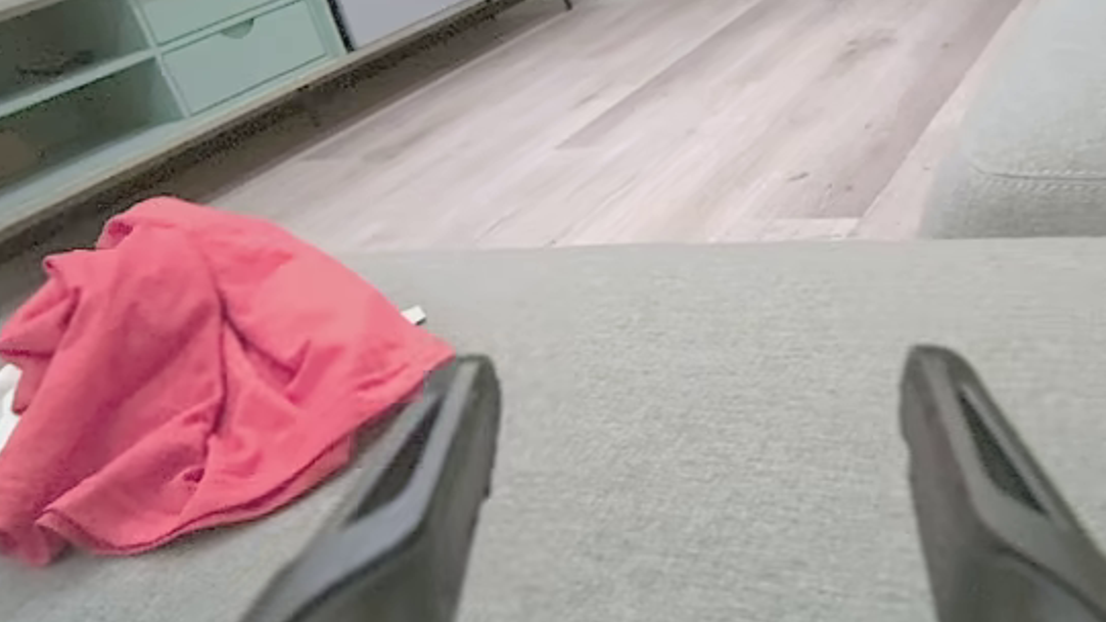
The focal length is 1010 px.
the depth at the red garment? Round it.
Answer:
It's about 40 centimeters away.
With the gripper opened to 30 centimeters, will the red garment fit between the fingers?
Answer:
Yep.
